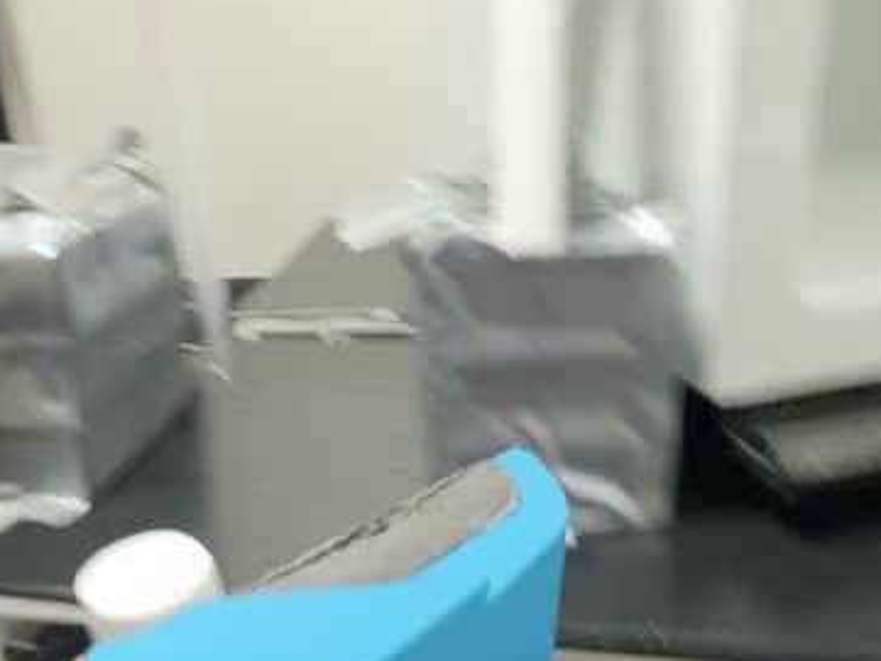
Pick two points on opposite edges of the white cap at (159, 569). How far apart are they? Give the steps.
Physical size: about 4.1 cm
Edges: (78, 602), (208, 550)
Apparent size = sqrt((208 - 78)^2 + (602 - 550)^2) = 140 px
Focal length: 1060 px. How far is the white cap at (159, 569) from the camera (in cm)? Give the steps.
Depth = focal length * physical size / apparent size = 1060 * 4.1 / 140 = 31.0 cm
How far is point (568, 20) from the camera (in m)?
0.342
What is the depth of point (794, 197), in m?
0.379
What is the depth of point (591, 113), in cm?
41.8
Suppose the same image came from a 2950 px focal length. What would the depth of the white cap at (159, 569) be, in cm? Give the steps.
Depth = focal length * physical size / apparent size = 2950 * 4.1 / 140 = 86.4 cm
